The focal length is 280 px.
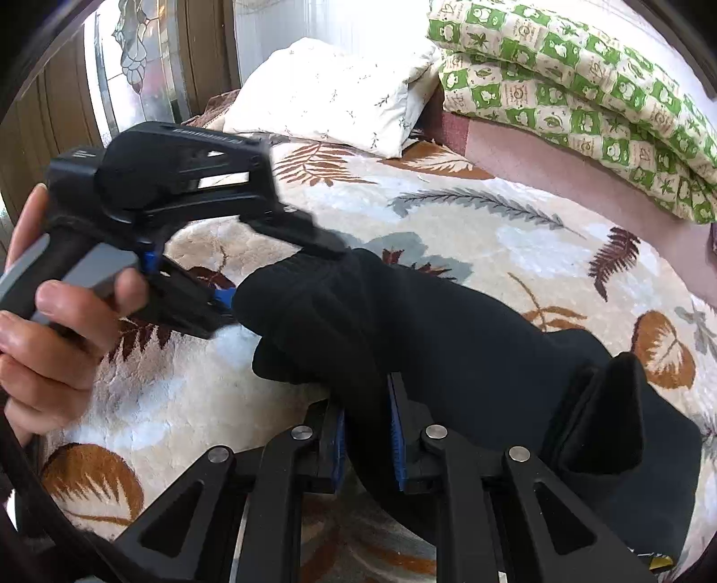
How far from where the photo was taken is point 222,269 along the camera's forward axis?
0.206 m

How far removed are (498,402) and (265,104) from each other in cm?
53.1

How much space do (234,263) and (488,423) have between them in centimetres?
21.9

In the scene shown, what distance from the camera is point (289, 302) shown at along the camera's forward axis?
0.117 meters

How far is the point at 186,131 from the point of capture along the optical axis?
0.079 m

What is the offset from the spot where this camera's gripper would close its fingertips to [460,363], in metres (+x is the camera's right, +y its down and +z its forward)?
(0.049, -0.008, 0.009)

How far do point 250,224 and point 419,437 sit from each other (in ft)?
0.377

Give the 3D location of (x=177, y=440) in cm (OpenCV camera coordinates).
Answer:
(-11.1, 7.8, 12.0)

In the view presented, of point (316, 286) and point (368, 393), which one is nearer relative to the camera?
point (368, 393)

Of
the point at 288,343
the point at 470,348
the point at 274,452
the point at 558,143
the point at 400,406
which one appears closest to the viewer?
the point at 274,452

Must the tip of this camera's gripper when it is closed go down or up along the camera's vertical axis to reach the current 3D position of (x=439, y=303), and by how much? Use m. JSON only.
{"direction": "up", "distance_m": 0.039}

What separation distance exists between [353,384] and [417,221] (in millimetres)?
197

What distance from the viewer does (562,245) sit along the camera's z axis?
0.245 meters

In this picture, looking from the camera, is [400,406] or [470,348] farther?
[470,348]

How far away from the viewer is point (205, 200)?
0.103 metres

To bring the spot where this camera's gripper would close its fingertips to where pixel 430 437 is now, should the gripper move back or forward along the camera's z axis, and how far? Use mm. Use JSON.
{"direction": "back", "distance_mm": 56}

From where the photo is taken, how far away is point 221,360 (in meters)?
0.156

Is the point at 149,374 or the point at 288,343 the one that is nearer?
the point at 288,343

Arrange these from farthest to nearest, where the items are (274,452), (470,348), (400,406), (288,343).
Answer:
1. (470,348)
2. (288,343)
3. (400,406)
4. (274,452)

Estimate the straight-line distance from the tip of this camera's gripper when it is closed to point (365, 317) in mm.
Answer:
32

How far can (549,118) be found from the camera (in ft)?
0.752

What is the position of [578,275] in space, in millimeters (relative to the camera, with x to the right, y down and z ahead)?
(214, -33, 214)

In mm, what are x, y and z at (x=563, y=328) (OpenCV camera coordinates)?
(155, 16, 175)

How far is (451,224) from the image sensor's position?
256mm

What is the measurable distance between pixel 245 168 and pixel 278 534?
12.4 cm

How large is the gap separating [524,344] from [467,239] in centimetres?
12.9

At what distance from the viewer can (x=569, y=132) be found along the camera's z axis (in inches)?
8.79
